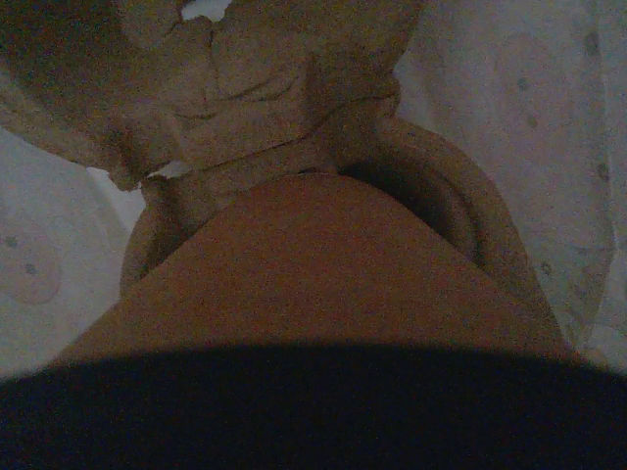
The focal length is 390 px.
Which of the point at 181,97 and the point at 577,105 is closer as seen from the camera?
the point at 181,97

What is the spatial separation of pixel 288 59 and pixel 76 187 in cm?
9.1

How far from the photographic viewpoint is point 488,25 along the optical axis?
109 millimetres

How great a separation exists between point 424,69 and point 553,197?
6.1 centimetres

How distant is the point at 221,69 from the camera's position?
0.092m

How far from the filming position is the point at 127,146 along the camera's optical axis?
0.100 metres

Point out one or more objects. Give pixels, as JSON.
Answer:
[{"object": "takeout coffee", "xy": [313, 265]}]

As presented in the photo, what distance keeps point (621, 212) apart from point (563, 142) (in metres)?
0.034

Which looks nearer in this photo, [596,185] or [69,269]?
[596,185]

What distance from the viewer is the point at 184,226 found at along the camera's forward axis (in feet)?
0.359

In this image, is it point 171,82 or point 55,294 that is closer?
point 171,82

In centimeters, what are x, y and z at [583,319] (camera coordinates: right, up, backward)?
(10.5, -3.3, -14.8)

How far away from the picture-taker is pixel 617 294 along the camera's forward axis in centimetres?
14.0

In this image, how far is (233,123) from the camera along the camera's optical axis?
0.310ft

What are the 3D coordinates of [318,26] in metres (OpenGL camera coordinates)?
(0.002, 0.051, -0.094)

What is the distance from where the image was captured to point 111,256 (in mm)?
144

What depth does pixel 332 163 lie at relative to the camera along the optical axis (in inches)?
4.11

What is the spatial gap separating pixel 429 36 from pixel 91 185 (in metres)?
0.121
